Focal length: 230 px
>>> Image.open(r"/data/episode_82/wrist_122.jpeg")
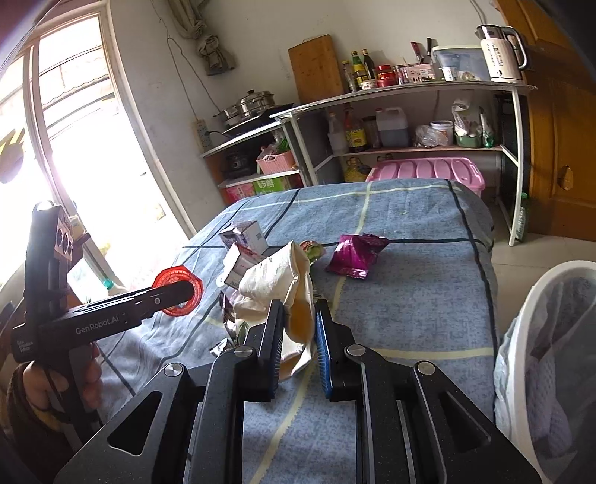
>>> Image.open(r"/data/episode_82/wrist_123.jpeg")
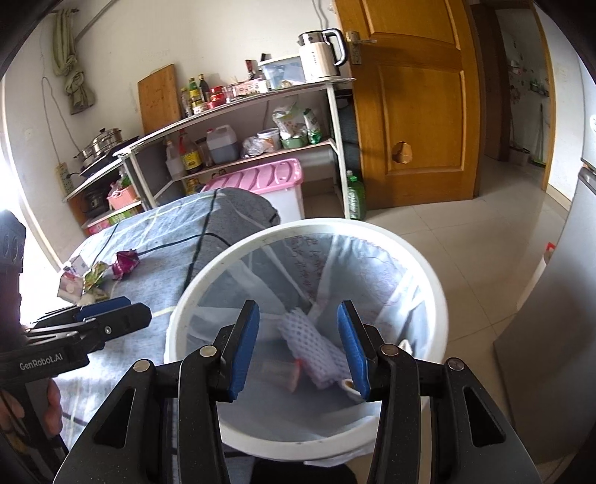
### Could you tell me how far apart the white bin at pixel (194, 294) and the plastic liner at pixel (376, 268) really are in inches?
Measured point to point, the white bin at pixel (194, 294) and the plastic liner at pixel (376, 268) are 7.9 in apart.

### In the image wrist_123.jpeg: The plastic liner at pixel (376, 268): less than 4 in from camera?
no

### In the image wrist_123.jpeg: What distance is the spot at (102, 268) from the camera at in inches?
The distance from the camera to the spot at (102, 268) is 11.5 in.

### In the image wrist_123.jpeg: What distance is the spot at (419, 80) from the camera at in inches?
The camera is separated from the spot at (419, 80) by 30.2 in.

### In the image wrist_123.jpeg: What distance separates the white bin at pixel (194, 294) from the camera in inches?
Along the camera's viewing axis, the white bin at pixel (194, 294) is 8.7 in out.

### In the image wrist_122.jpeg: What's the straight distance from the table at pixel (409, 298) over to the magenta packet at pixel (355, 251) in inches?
The magenta packet at pixel (355, 251) lies at a distance from the table at pixel (409, 298) of about 3.0 in.

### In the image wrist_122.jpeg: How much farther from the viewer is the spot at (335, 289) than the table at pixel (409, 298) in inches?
The depth offset of the spot at (335, 289) relative to the table at pixel (409, 298) is 1.9 in.

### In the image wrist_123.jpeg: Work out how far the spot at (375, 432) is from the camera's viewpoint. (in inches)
Along the camera's viewing axis, the spot at (375, 432) is 3.6 in out.

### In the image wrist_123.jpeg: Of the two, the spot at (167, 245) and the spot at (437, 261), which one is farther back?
Of the spot at (167, 245) and the spot at (437, 261), the one sitting further away is the spot at (437, 261).

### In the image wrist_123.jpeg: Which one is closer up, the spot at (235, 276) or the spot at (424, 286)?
Out of the spot at (235, 276) and the spot at (424, 286), closest to the camera is the spot at (424, 286).

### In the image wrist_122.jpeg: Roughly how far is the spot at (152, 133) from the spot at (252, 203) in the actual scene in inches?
Taking depth into account, the spot at (152, 133) and the spot at (252, 203) are 42.5 in apart.

